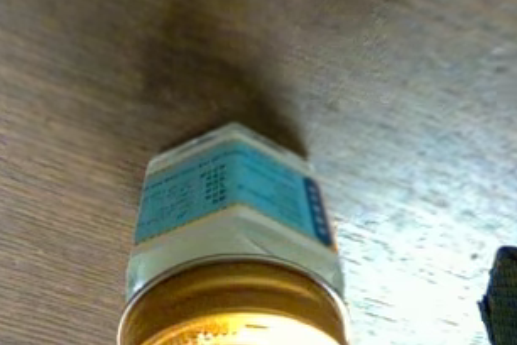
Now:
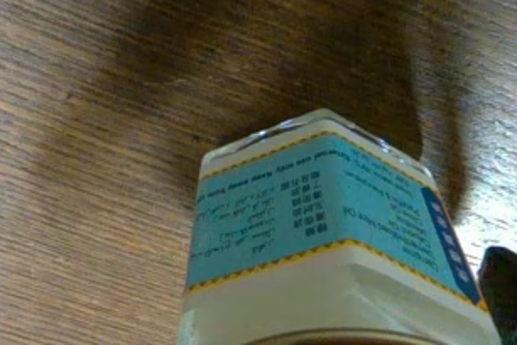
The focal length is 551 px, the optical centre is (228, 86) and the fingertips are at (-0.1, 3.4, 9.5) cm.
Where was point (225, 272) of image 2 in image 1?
[158, 231]
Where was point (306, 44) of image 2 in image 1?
[219, 78]
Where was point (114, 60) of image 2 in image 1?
[81, 92]
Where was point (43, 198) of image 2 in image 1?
[27, 201]
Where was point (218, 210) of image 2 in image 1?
[157, 195]
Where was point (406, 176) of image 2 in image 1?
[292, 169]
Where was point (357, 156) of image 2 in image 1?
[254, 154]
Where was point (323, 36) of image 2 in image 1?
[230, 72]
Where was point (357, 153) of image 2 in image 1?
[254, 152]
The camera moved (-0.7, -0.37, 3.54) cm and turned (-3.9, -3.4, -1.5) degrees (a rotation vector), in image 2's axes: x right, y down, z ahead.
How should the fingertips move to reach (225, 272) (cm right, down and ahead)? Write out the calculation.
Same point in image 1: (158, 231)
Lens distortion: small
Corrected for the turn = (158, 231) rotated by (3.9, 3.4, 1.5) degrees = (189, 189)
Parallax in y = 189 - 272 = -83 px
Pixels from centre = 189 - 86 = 103 px
Depth = (focal length · move down - pixels from centre · move ahead) / parallax = (551 · (-0.37) - 103 · 3.54) / (-83) = (-203.87 - 364.62) / (-83) = -568.49 / (-83) = 6.8 cm
Right of the camera = (x - centre x) · depth / focal length = (225 - 228) · 6.8 / 551 = 0.0 cm
Down from the camera = (y - centre y) · depth / focal length = (272 - 86) · 6.8 / 551 = 2.3 cm
Offset = (right, down, depth) - fingertips = (0.0, 2.3, 6.8) - (-0.1, 3.4, 9.5) = (0.1, -1.1, -2.7) cm
Between the fingers? no
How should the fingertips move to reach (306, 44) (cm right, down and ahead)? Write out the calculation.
Same point in image 1: (219, 78)
Lens distortion: small
Corrected for the turn = (219, 78) rotated by (3.9, 3.4, 1.5) degrees = (252, 41)
Parallax in x = 252 - 306 = -54 px
Pixels from centre = 252 - 228 = 24 px
Depth = (focal length · move right - pixels from centre · move ahead) / parallax = (551 · (-0.7) - 24 · 3.54) / (-54) = (-385.7 - 84.96) / (-54) = -470.66 / (-54) = 8.7 cm
Right of the camera = (x - centre x) · depth / focal length = (306 - 228) · 8.7 / 551 = 1.2 cm
Down from the camera = (y - centre y) · depth / focal length = (44 - 86) · 8.7 / 551 = -0.7 cm
Offset = (right, down, depth) - fingertips = (1.2, -0.7, 8.7) - (-0.1, 3.4, 9.5) = (1.3, -4.1, -0.8) cm
Between the fingers? no
